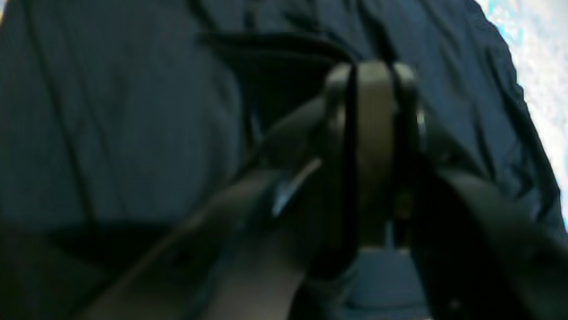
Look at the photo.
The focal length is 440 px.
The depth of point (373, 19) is 40.6 centimeters.
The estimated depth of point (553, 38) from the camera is 71.7 centimeters.
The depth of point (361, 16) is 40.3 centimeters.
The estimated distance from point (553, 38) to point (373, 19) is 52.3 centimeters.
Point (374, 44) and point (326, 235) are 33.4 centimeters apart.
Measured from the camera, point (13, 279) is 23.2 centimeters away.
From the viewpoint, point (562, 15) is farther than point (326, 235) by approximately 68.7 centimeters.
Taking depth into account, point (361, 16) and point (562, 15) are 64.9 centimeters apart.
